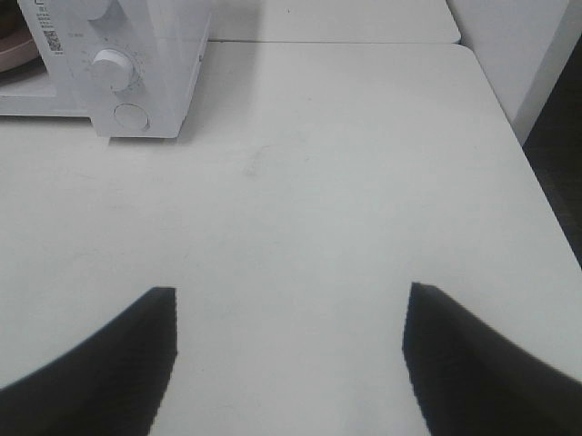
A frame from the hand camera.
Going straight from the surface at (x=68, y=324) to the surface at (x=53, y=369) covers 0.35 m.
The 3D distance between the surface at (x=429, y=68) and the surface at (x=338, y=54) comes to 0.13 m.
The range offset of the surface at (x=338, y=54) beyond the surface at (x=68, y=324) is 0.30 m.
The camera sees the surface at (x=206, y=70) at a depth of 0.65 m.
In camera coordinates, the surface at (x=162, y=127) has a depth of 0.51 m.
